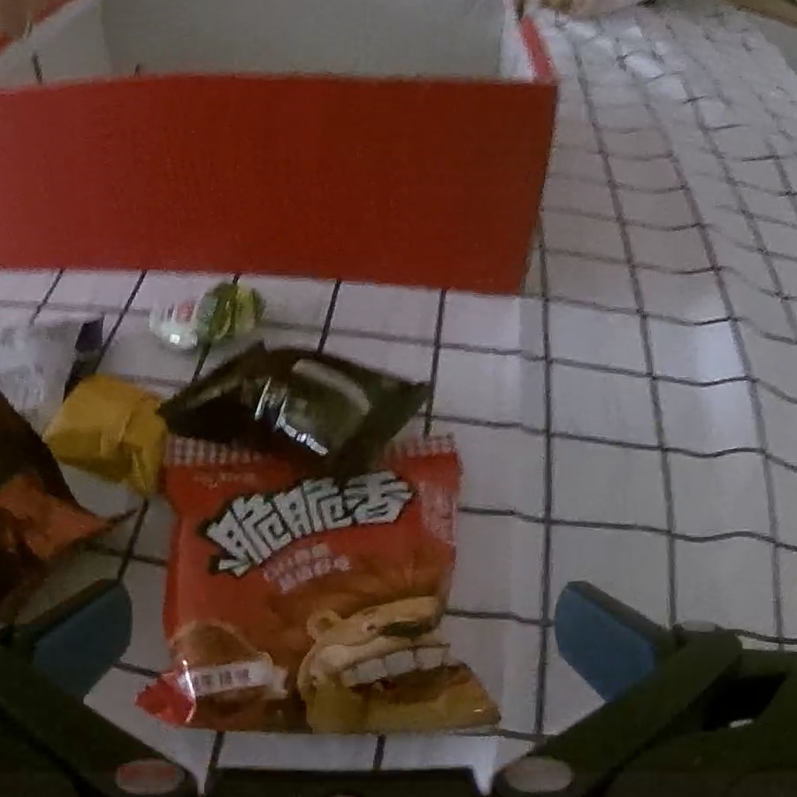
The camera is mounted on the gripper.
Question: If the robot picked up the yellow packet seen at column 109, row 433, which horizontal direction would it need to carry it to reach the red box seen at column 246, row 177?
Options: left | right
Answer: right

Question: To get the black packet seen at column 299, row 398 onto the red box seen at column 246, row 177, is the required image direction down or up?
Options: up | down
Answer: up

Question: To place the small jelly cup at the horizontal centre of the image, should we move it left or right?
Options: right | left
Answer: right

